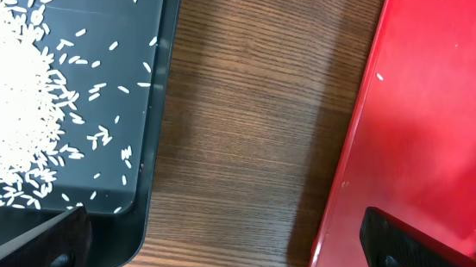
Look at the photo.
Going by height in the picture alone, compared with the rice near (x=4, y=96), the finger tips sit lower.
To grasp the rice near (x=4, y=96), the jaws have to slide left.
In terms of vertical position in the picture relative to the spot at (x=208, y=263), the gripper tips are further up.
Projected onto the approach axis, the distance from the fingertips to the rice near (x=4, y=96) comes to 7 centimeters.
